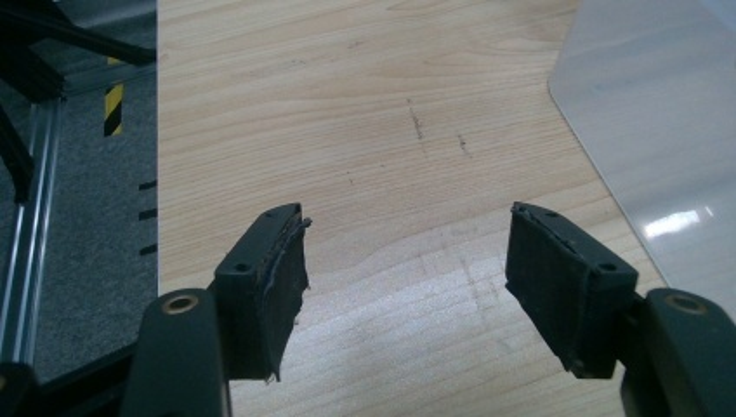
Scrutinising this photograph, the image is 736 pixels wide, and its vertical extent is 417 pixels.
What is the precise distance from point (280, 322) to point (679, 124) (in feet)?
0.50

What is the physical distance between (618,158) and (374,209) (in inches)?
4.59

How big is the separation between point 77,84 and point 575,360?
1450mm

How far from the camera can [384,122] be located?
216 mm

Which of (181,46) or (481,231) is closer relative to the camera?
(481,231)

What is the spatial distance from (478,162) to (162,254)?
171 mm

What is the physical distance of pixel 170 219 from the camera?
0.20 metres

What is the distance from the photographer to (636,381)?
0.219 feet

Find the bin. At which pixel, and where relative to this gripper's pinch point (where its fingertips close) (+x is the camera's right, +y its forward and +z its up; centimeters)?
(660, 139), offset (10.5, 3.3, 3.4)

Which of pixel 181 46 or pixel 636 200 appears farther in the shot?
pixel 181 46

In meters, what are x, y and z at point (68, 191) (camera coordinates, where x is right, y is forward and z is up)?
(-0.777, 0.966, 0.040)

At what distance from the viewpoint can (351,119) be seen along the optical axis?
0.22 m

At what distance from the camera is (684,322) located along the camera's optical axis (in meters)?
0.06

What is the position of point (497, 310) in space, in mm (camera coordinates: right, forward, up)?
(57, 166, -45)

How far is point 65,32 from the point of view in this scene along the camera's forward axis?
3.213 feet

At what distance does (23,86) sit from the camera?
1.03 meters

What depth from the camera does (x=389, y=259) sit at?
181mm

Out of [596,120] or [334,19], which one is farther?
[334,19]
